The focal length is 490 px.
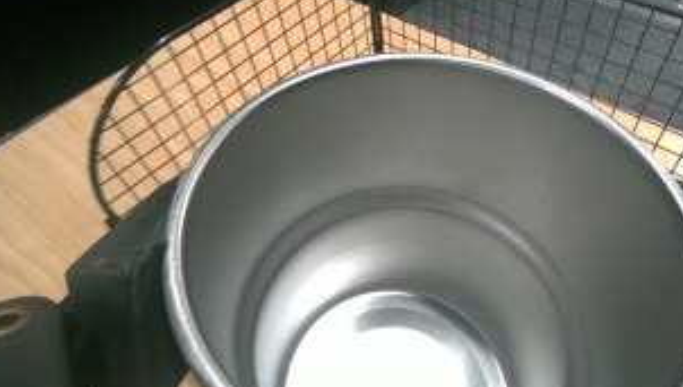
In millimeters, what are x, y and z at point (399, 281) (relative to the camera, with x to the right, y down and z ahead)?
(14, 22, 122)

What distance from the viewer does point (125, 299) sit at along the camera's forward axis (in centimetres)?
6.4

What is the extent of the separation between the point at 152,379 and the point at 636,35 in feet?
4.914

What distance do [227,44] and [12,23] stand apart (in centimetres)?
71.9

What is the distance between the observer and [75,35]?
106.3cm

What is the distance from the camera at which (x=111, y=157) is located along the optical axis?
0.419 metres

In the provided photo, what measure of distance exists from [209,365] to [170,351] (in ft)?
0.051

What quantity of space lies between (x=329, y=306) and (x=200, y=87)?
384 millimetres

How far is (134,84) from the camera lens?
0.474m

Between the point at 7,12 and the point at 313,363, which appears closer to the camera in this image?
the point at 313,363

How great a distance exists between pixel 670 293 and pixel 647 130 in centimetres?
34.4

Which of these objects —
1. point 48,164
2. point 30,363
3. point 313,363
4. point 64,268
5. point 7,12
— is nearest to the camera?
point 30,363

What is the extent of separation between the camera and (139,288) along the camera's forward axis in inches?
2.57

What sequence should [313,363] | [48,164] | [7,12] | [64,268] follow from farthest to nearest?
1. [7,12]
2. [48,164]
3. [64,268]
4. [313,363]

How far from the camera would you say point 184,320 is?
65 mm

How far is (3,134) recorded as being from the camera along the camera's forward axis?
105.3 cm

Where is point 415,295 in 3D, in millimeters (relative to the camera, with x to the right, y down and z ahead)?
(18, 25, 122)

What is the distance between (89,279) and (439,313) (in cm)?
8.0

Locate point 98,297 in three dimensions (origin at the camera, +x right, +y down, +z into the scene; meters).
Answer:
(-0.030, 0.013, 0.065)

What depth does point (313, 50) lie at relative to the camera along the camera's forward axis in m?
0.469

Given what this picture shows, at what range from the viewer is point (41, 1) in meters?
0.985

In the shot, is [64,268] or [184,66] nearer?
[64,268]
